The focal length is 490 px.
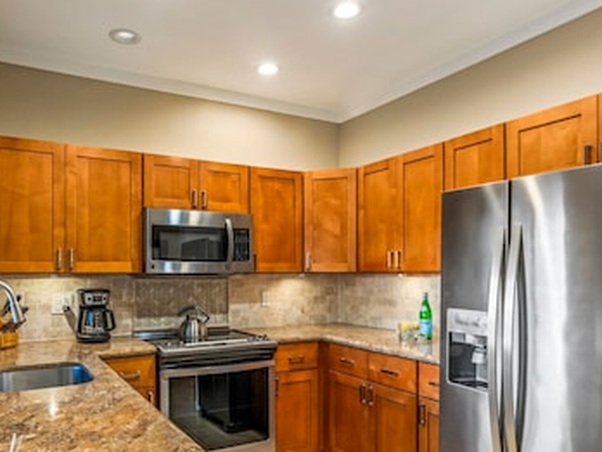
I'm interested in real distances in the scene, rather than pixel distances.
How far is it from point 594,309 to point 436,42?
1.96 m

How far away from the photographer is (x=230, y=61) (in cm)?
324

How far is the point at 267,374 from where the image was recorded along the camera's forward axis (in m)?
3.06

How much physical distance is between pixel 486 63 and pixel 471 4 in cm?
58

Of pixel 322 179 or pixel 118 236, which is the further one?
pixel 322 179

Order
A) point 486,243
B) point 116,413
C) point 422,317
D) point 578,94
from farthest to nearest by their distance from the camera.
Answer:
point 422,317, point 578,94, point 486,243, point 116,413

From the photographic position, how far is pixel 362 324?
391 centimetres

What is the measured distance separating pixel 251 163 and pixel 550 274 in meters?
2.51

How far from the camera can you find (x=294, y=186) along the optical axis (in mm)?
3721

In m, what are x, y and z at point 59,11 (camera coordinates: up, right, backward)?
(1.12, -1.28, -2.56)

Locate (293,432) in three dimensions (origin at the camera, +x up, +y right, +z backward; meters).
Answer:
(-1.38, -0.06, -3.18)

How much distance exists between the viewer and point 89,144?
3207 millimetres

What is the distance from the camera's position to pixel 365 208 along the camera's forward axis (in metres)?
3.59

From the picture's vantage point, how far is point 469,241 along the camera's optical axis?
7.10 feet

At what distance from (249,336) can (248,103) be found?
5.93ft

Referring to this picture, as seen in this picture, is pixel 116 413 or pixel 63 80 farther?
pixel 63 80

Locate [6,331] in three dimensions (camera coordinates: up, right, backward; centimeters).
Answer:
(-60, -169, -261)

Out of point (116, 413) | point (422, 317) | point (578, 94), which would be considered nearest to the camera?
point (116, 413)

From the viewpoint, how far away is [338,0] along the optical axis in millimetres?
2615

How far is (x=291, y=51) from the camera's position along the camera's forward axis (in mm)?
3149

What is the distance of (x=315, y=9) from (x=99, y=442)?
7.65 feet

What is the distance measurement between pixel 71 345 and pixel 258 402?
1.21 meters

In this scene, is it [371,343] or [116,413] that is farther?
[371,343]
